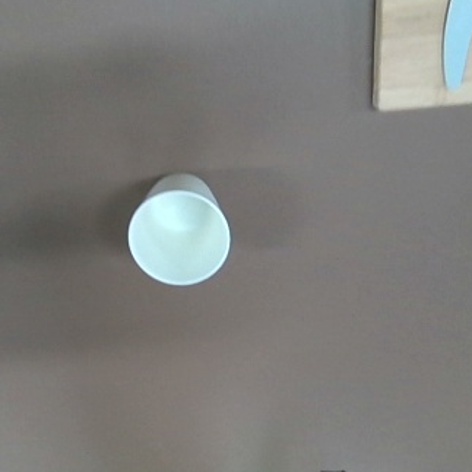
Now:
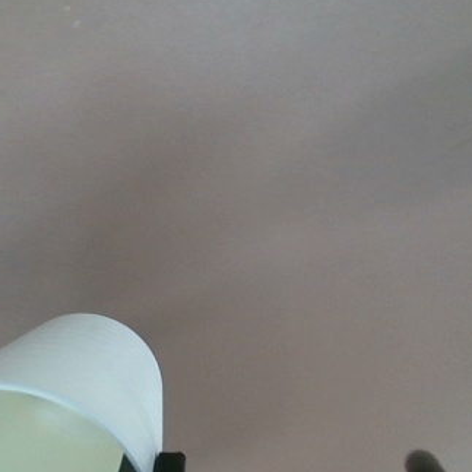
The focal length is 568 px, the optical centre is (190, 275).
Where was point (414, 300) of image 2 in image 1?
[236, 218]
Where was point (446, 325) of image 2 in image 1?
[254, 245]
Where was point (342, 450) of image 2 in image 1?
[151, 321]
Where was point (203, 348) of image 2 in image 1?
[67, 202]
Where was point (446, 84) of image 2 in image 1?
[302, 59]
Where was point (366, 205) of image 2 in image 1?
[220, 131]
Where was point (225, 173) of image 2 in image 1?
[123, 67]
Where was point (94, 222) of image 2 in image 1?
[9, 69]
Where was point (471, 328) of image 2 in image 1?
[271, 254]
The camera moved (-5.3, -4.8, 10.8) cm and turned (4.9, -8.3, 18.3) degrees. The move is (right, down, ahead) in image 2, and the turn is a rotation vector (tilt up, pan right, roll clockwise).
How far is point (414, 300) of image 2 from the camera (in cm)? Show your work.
Match in image 1: (236, 218)
Lens distortion: small
With the camera's turn undone = (236, 218) rotated by (-4.9, 8.3, -18.3) degrees = (305, 240)
Shift in x = 305 - 414 = -109 px
Pixels from centre = 305 - 190 = 115 px
Depth = (focal length * move right - pixels from centre * move ahead) / shift = (568 * (-5.3) - 115 * 10.8) / (-109) = (-3010.4 - 1242) / (-109) = -4252.4 / (-109) = 39.0 cm
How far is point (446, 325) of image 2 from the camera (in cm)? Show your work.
Match in image 1: (254, 245)
Lens distortion: small
With the camera's turn undone = (254, 245) rotated by (-4.9, 8.3, -18.3) degrees = (332, 260)
Shift in x = 332 - 446 = -114 px
Pixels from centre = 332 - 190 = 142 px
Depth = (focal length * move right - pixels from centre * move ahead) / shift = (568 * (-5.3) - 142 * 10.8) / (-114) = (-3010.4 - 1533.6) / (-114) = -4544 / (-114) = 39.9 cm
